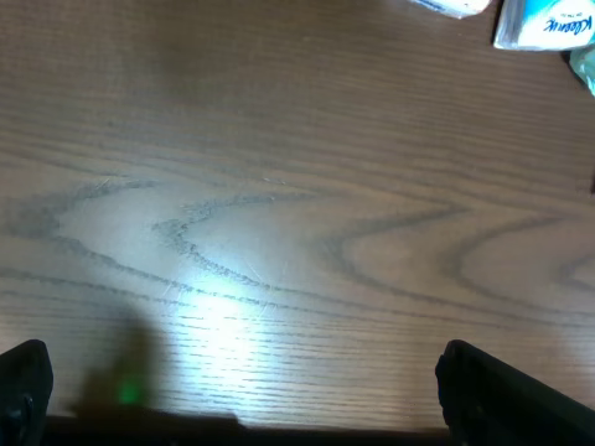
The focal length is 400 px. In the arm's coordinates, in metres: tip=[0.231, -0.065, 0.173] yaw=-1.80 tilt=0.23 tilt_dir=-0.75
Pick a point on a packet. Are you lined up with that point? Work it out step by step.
Packet: pixel (542, 25)
Where the gripper would land: (207, 203)
Offset right in the image ≈ 0.193 m
Offset up in the image ≈ 0.111 m
Image right, in the arm's axes = (cos(yaw), sin(yaw)) = (cos(-1.80), sin(-1.80)) = (-0.227, -0.974)
Image up, in the arm's axes = (-sin(yaw), cos(yaw)) = (0.974, -0.227)
Move = offset right · image right + offset up · image up = 0.193 · (-0.227, -0.974) + 0.111 · (0.974, -0.227) = (0.064, -0.213) m
Goal = tip + move = (0.231, -0.065) + (0.064, -0.213) = (0.295, -0.278) m
Distance to move = √(0.064² + (-0.213)²) = 0.222 m
Lined up (within 0.02 m)? 0.222 ≥ 0.02, so no
